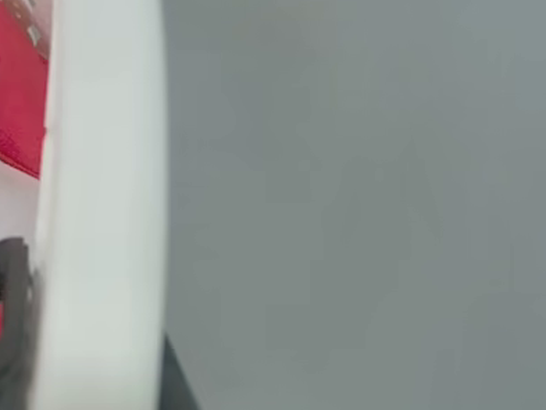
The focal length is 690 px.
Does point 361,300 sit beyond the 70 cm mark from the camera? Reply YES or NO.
NO
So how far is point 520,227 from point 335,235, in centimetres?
9.4 cm
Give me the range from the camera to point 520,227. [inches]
16.7 in
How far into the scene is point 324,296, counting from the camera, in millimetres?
412 mm
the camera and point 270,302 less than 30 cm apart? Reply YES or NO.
NO
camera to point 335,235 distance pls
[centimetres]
41.7 cm
